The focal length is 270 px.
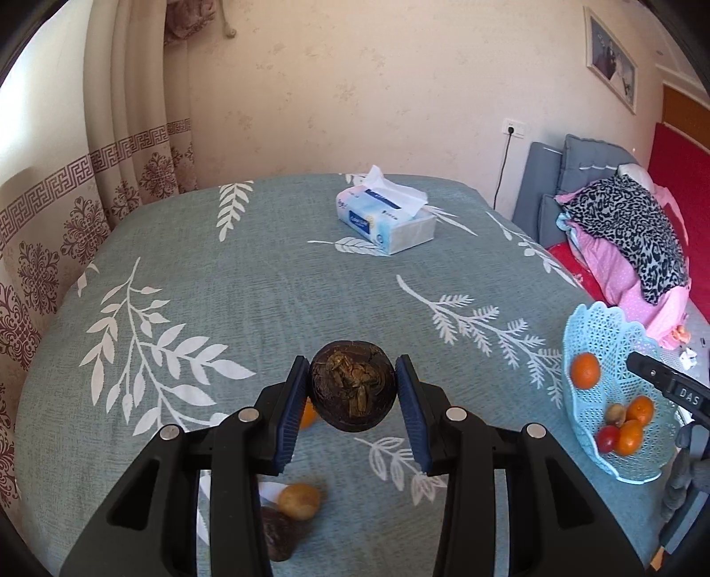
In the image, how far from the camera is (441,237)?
1.296ft

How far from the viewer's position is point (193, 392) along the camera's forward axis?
195 millimetres

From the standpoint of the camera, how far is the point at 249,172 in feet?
3.213

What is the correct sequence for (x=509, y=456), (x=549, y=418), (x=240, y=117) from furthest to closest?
(x=240, y=117) → (x=549, y=418) → (x=509, y=456)

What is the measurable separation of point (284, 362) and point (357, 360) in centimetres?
13.8

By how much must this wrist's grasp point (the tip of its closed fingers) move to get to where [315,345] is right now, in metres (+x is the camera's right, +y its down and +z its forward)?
(-0.034, 0.013, 0.115)

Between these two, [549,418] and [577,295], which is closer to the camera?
[549,418]

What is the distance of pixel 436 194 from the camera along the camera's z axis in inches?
19.95

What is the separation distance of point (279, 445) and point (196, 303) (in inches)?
9.85

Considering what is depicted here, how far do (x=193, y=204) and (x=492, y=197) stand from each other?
147.9 cm

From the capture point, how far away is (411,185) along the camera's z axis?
0.508 meters

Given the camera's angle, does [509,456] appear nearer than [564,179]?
Yes

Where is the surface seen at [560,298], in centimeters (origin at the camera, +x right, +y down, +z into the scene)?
(29.6, 0.7, 30.6)

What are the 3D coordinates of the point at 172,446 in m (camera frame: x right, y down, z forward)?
(-0.051, 0.044, 0.056)

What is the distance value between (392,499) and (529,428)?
134 mm

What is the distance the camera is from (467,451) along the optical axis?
0.060 metres

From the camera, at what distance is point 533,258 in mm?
375

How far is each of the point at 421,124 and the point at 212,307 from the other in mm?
1159

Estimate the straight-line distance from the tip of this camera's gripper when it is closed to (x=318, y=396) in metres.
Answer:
0.027

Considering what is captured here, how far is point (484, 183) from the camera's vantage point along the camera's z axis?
1268 mm

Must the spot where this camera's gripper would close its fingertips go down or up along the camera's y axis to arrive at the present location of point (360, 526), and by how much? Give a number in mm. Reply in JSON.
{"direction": "down", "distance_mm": 120}

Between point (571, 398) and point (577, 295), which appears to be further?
point (577, 295)

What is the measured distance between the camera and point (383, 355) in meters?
0.117

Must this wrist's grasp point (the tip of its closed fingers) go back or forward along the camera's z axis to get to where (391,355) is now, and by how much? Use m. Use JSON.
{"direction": "forward", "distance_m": 0.111}

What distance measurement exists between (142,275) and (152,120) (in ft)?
1.689

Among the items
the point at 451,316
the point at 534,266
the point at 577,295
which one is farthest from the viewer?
the point at 534,266

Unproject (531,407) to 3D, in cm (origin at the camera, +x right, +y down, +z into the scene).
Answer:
(16.7, 10.6, 19.8)
